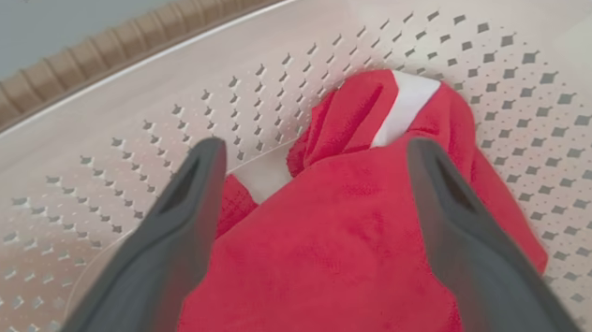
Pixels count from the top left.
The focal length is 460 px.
What depth does the camera see pixel x=403, y=331 at? Answer: 23.0 centimeters or so.
Could you estimate how far pixel x=1, y=65 is from the camera? Answer: About 27.4 centimeters from the camera.
what depth is pixel x=86, y=156 at Answer: Around 16.1 centimeters.
the depth at pixel x=498, y=81? Answer: Estimated at 22.3 centimeters.
In three-dimensional space, how far apart are pixel x=368, y=167 and pixel x=86, y=156? Answer: Somewhere around 11.3 centimeters.
Estimate depth: pixel x=368, y=167. Answer: Depth: 20.9 centimeters.
